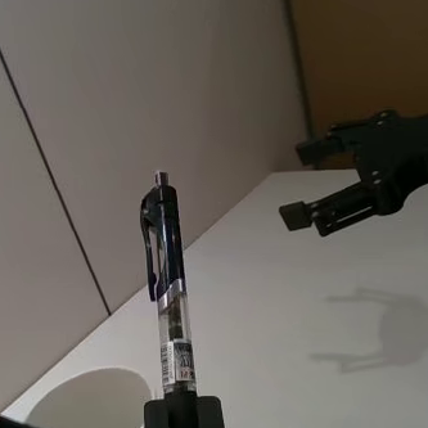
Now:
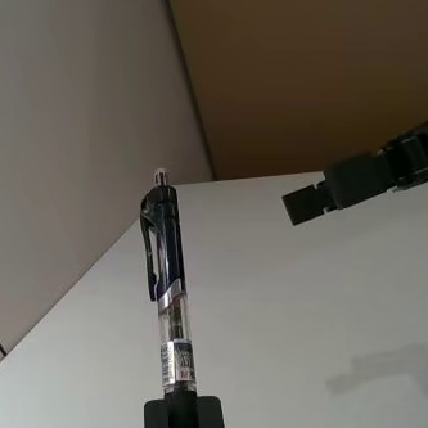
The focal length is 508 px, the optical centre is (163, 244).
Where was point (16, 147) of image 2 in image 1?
[133, 123]
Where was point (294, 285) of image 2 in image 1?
[396, 273]
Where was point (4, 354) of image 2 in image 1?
[109, 313]
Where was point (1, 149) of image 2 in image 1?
[121, 125]
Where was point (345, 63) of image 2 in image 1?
out of view
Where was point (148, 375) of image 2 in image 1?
[245, 343]
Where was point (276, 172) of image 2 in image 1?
hidden
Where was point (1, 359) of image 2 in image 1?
[107, 317]
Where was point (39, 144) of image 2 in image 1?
[154, 122]
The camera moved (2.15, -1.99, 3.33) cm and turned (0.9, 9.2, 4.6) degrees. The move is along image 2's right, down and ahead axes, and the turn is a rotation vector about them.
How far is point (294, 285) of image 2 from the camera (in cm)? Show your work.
Same point in image 1: (396, 273)
Lens distortion: small
Without the rotation = (396, 273) rotated by (-0.9, -9.2, -4.6) degrees = (305, 265)
Disparity in y = 265 - 285 = -20 px
Pixels from centre = 265 - 244 = 21 px
Depth = (focal length · move down - pixels from centre · move ahead) / disparity = (508 · (-1.99) - 21 · 3.33) / (-20) = (-1010.92 - 69.93) / (-20) = -1080.85 / (-20) = 54.0 cm
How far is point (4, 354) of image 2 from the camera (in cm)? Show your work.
Same point in image 1: (109, 313)
Lens distortion: small
Without the rotation = (109, 313) rotated by (-0.9, -9.2, -4.6) degrees = (31, 331)
Disparity in x = 31 - 4 = 27 px
Pixels from centre = 31 - 163 = -132 px
Depth = (focal length · move right - pixels from centre · move ahead) / disparity = (508 · 2.15 - (-132) · 3.33) / 27 = (1092.2 - (-439.56)) / 27 = 1531.76 / 27 = 56.7 cm
